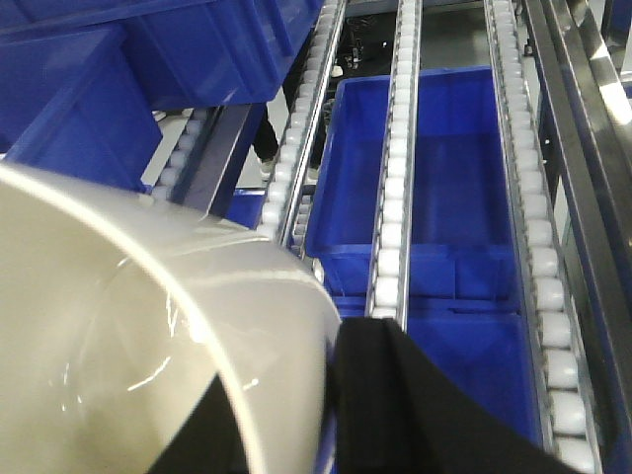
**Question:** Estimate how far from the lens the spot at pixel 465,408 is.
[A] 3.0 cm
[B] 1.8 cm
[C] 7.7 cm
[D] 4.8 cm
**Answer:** C

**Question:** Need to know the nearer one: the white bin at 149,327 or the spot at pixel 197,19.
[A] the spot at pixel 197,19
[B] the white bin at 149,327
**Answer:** B

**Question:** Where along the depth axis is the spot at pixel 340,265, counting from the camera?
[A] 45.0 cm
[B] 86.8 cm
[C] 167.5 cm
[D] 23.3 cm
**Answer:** B

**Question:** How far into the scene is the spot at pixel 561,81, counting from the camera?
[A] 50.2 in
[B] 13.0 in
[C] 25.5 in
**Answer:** C

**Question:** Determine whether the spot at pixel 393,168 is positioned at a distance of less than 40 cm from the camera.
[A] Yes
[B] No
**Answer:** B

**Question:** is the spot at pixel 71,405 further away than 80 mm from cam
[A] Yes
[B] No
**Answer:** A

